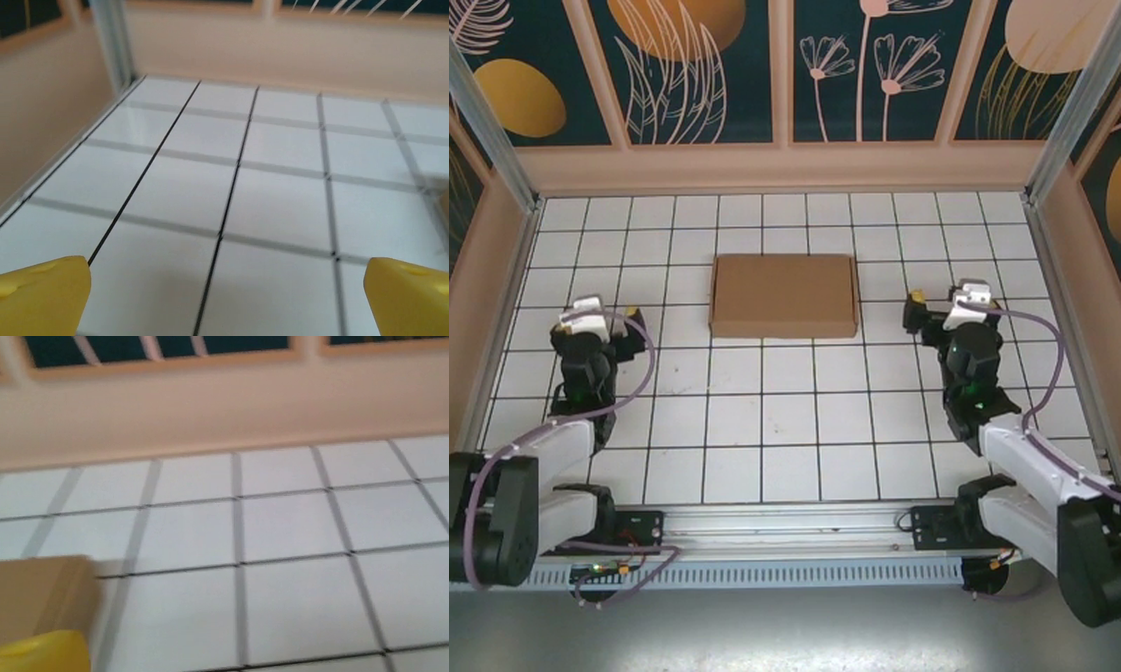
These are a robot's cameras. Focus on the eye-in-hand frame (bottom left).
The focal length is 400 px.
(1) camera to the paper box at (16, 602) distance pls
Answer in mm.
Solution: 267 millimeters
(2) Relative to the gripper, how far over to the left or right is the paper box at (16, 602)? Answer in mm.
Solution: Left by 176 millimeters
